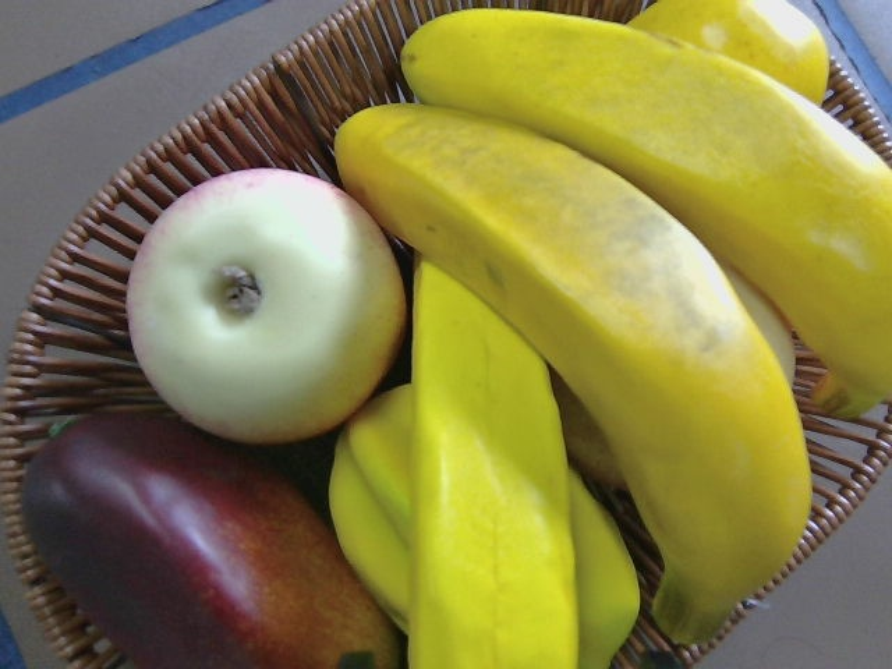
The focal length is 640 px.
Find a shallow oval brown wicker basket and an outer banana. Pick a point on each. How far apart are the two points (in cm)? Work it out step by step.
Shallow oval brown wicker basket: at (73, 365), depth: about 20.5 cm
Outer banana: at (602, 279), depth: about 14.0 cm
Offset in the image plane: about 15.4 cm
Depth offset = 20.5 - 14.0 = 6.5 cm
Straight-line distance = sqrt(offset in the image plane^2 + depth offset^2) = sqrt(15.4^2 + 6.5^2) = 16.7 cm
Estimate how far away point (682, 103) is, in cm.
15.7
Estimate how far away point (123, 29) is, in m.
0.255
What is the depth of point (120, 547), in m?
0.165
